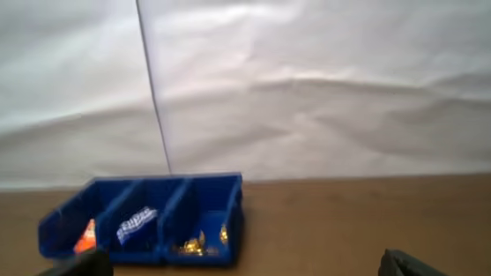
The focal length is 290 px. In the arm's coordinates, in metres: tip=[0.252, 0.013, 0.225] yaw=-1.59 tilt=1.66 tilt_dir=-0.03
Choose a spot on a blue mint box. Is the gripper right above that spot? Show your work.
Blue mint box: at (194, 199)
Going straight down, the gripper lands: below the image
Offset right in the image ~ -0.126 m
Offset up in the image ~ 0.369 m
Image right, in the arm's axes = (cos(yaw), sin(yaw)) = (cos(-1.59), sin(-1.59)) = (-0.019, -1.000)
Image up, in the arm's axes = (-sin(yaw), cos(yaw)) = (1.000, -0.019)
Move = offset right * image right + offset up * image up = -0.126 * (-0.019, -1.000) + 0.369 * (1.000, -0.019) = (0.371, 0.119) m
Goal = tip + move = (0.252, 0.013) + (0.371, 0.119) = (0.623, 0.132) m
Length of the move = sqrt(0.371**2 + 0.119**2) = 0.390 m
Lined up (within 0.02 m)? 0.390 >= 0.02, so no
